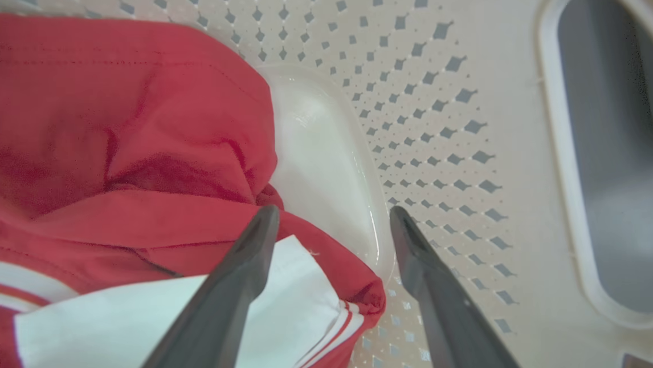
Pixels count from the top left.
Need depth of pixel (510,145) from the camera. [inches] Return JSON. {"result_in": 4.2}
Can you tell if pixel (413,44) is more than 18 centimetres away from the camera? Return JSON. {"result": false}
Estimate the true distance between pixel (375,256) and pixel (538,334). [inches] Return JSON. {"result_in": 4.3}
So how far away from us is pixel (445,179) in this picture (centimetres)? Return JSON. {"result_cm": 13.8}
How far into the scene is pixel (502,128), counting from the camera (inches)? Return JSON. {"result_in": 4.2}
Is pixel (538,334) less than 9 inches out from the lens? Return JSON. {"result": true}
